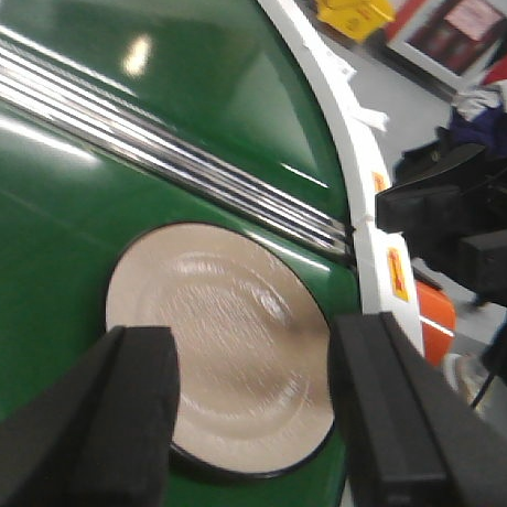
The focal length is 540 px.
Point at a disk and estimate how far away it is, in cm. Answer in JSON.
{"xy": [222, 343], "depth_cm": 46.4}
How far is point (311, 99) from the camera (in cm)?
91.2
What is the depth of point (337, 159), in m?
0.806
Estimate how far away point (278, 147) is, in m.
0.768
